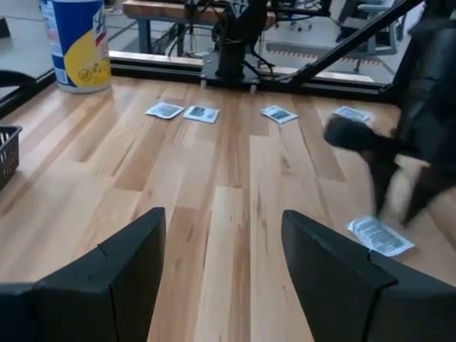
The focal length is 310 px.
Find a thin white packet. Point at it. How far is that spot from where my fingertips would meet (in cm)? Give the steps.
Where the fingertips would meet: at (229, 227), depth ≈ 11.0 cm
Thin white packet: at (164, 110), depth ≈ 56.7 cm
Forward = object depth - fingertip depth = 56.7 - 11.0 = 45.7 cm
Right of the fingertips ≈ -7.7 cm
Down from the fingertips ≈ -13.5 cm
Straight-line distance = √(forward² + right² + down²) = √(45.7² + (-7.7)² + (-13.5)²) = 48.3 cm
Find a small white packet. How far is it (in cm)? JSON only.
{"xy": [377, 237], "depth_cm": 34.0}
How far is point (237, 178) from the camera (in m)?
0.415
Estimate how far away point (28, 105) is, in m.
0.552
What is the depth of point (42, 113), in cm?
53.2
